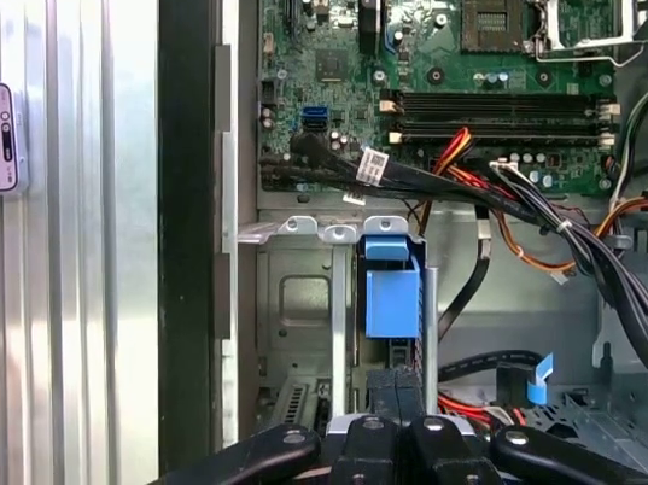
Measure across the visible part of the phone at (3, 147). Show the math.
Real size: about 7.5 cm
Edge pixels: (3, 85), (3, 193)
Size in the image = 193 - 85 = 108 px
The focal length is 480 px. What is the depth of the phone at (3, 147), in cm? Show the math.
Distance from the camera = focal length * real size / size in the image = 480 * 7.5 / 108 = 33.3 cm
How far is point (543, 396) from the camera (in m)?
0.162
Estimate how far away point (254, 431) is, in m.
0.283
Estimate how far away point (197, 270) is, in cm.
16.9
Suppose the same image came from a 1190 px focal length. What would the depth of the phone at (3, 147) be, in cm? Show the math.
Distance from the camera = focal length * real size / size in the image = 1190 * 7.5 / 108 = 82.6 cm
